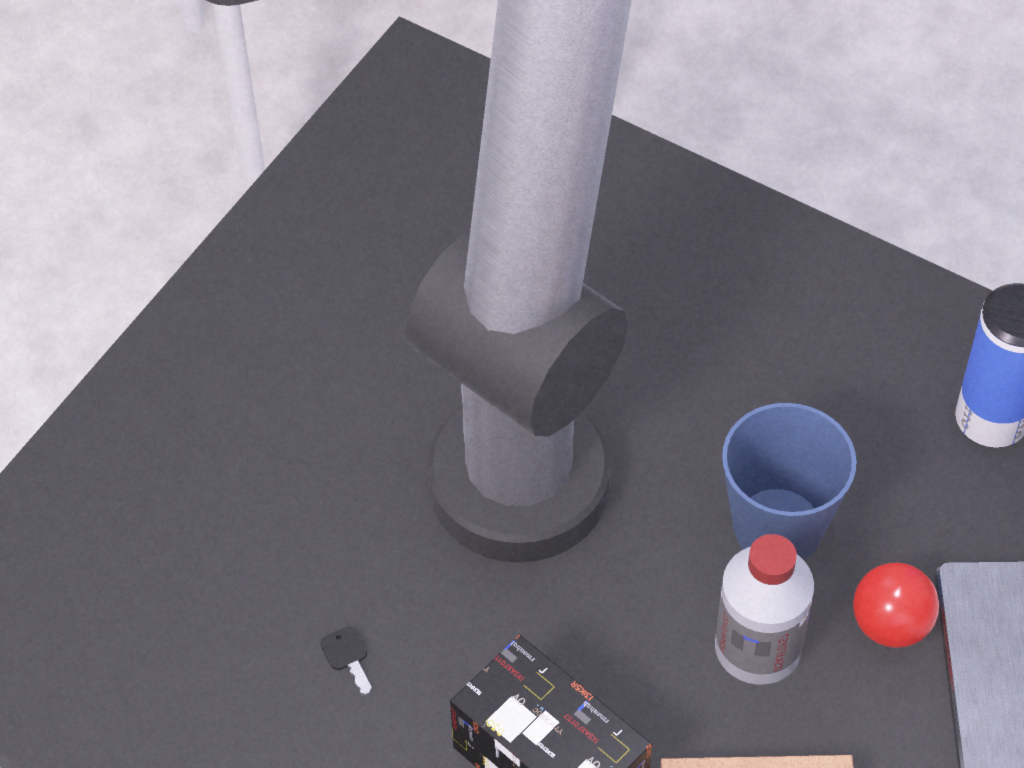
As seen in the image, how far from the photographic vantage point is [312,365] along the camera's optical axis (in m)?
1.739

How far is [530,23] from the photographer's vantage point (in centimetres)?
128.8

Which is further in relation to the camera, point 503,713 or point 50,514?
point 50,514

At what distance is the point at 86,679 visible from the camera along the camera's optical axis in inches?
62.85

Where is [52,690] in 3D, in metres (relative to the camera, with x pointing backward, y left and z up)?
(-1.592, 0.309, -0.206)

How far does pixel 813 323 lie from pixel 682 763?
0.386 meters

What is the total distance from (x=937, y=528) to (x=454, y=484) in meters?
0.340

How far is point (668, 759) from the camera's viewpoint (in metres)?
1.528

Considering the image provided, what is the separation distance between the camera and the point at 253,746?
156.7 cm

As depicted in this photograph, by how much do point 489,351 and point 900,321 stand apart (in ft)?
1.356

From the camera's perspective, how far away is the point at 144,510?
5.481 feet

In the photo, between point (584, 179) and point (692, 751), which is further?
point (692, 751)

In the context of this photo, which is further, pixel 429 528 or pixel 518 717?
pixel 429 528

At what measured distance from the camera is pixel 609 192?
182.7cm

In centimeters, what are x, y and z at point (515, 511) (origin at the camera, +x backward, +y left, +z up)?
(-162.6, -0.2, -8.8)

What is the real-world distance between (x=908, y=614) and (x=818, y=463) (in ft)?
0.429

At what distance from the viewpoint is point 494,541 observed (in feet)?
5.315
